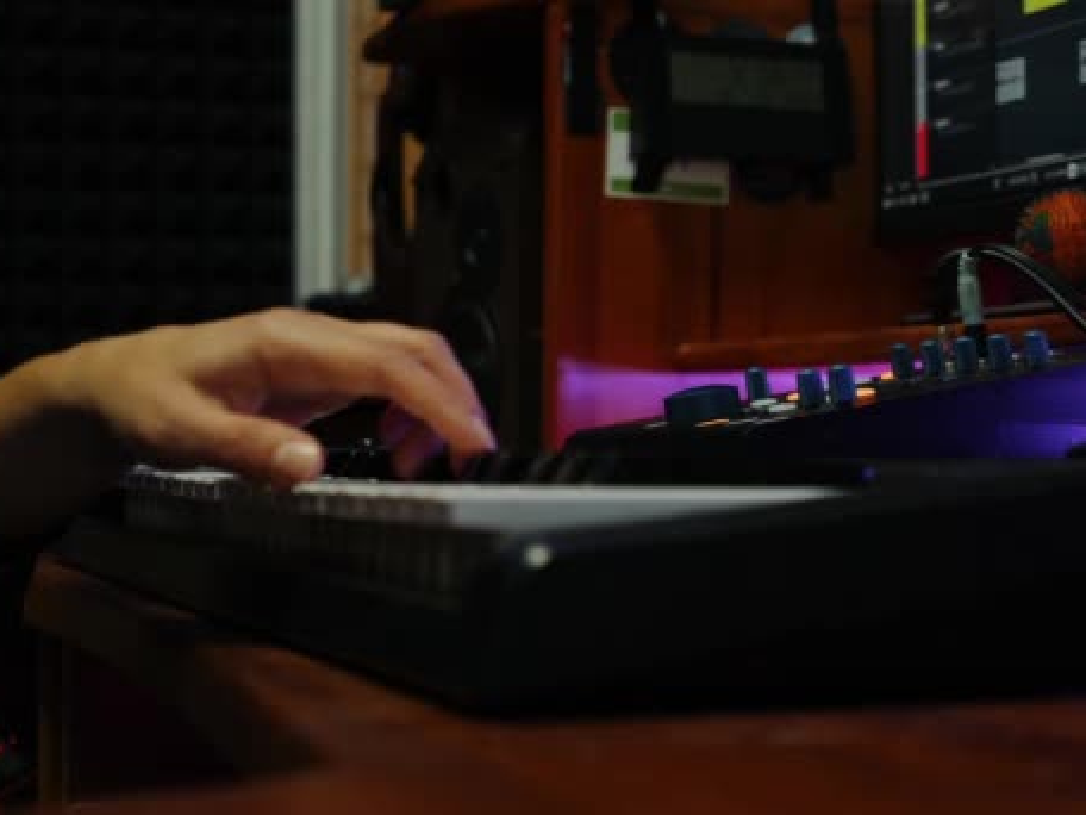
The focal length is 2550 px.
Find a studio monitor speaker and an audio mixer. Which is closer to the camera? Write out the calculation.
Studio monitor speaker: at (470, 225), depth ≈ 154.6 cm
Audio mixer: at (944, 403), depth ≈ 89.9 cm
Comparison: 89.9 < 154.6
Answer: audio mixer
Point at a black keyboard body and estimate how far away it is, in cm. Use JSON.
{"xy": [713, 592], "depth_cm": 62.6}
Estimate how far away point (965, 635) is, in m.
0.648
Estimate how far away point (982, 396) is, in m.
0.898
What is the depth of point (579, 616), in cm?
61.8
